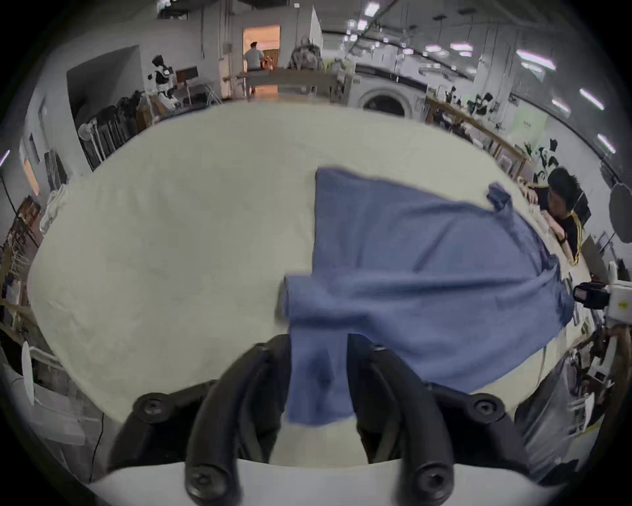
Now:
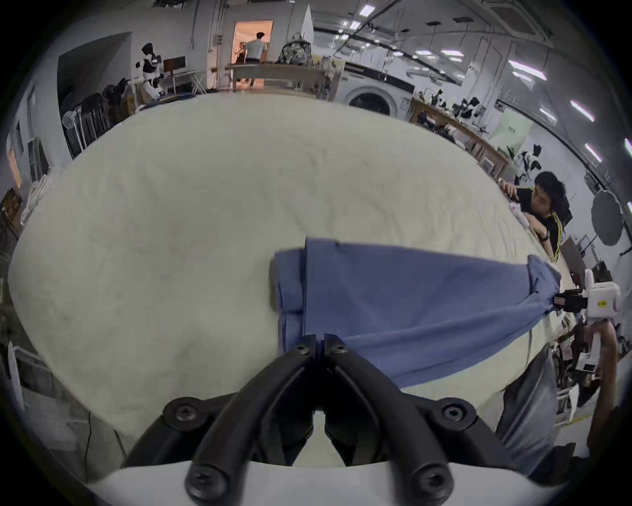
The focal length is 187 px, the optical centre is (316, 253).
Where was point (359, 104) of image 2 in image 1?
[374, 106]
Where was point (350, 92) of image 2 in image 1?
[363, 95]
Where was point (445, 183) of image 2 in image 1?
[461, 188]
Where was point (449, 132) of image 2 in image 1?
[466, 131]
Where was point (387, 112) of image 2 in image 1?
[402, 113]
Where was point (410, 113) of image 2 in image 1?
[425, 113]
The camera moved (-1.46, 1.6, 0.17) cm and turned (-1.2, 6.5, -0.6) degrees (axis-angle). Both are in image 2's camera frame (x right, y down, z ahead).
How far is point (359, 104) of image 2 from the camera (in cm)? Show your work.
Match in image 1: (374, 106)
Lens distortion: too large to triangulate
Estimated depth ≈ 115.0 cm
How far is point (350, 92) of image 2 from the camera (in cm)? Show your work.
Match in image 1: (363, 95)
Lens distortion: too large to triangulate
Estimated depth ≈ 105.3 cm
